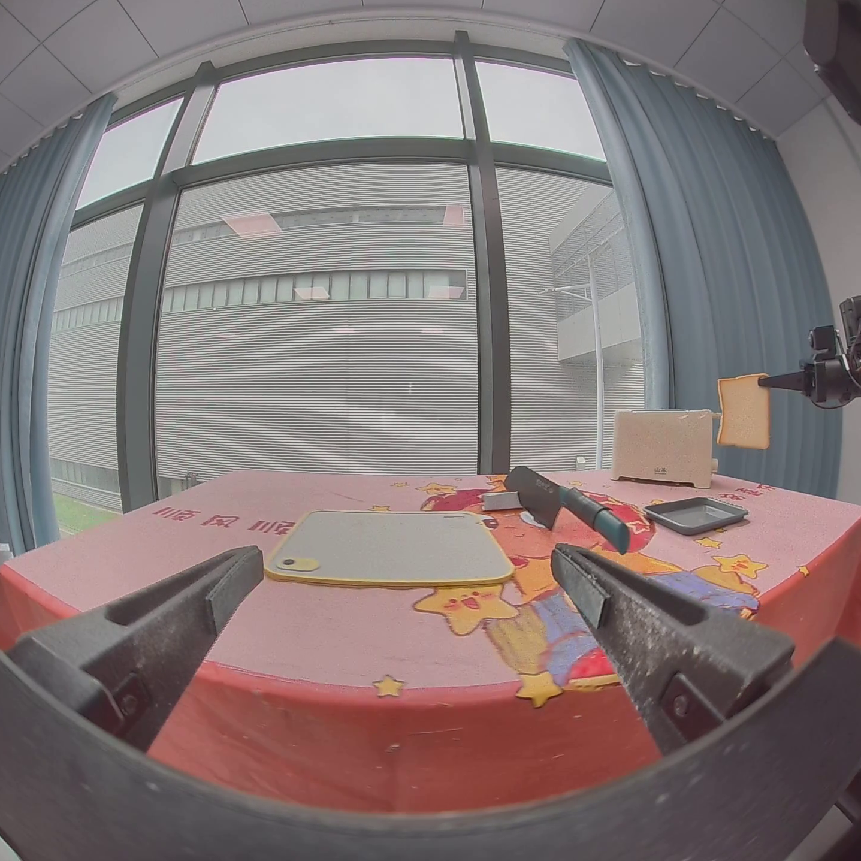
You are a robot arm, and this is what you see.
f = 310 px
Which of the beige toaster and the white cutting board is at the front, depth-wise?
the white cutting board
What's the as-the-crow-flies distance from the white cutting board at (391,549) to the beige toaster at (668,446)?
about 0.617 m
